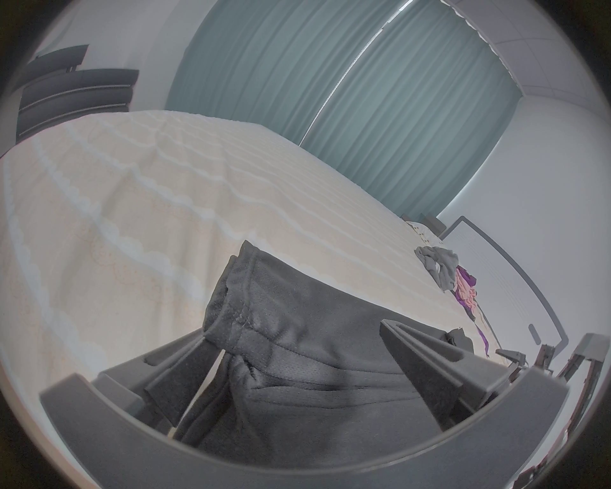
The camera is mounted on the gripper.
As seen in the photo, which lies farther from the camera: the spot at (437,244) or the spot at (246,292)?
Answer: The spot at (437,244) is the farther one.
What distance is the spot at (409,217) from the camera at?
Answer: Depth: 69.0 inches.
How far back from the lens is the spot at (187,135)?
Answer: That's 11.0 inches.
Give the depth of the spot at (210,257) relative to the camera.
Answer: I'd estimate 5.2 inches.
The spot at (210,257) from the spot at (437,244), distance?
Answer: ~58.4 inches
Find the depth of the spot at (168,201).
Answer: About 5.6 inches.
